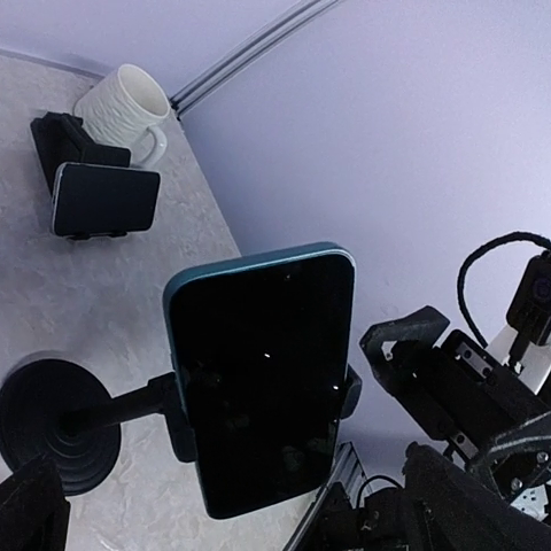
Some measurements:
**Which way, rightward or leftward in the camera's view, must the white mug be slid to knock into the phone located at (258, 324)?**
Rightward.

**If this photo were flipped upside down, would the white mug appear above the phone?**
No.

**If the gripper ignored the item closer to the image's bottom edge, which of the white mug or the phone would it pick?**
The white mug.

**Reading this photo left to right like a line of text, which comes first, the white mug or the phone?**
The white mug.

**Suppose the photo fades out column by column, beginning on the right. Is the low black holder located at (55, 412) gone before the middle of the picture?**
No.

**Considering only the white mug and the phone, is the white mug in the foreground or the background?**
The background.

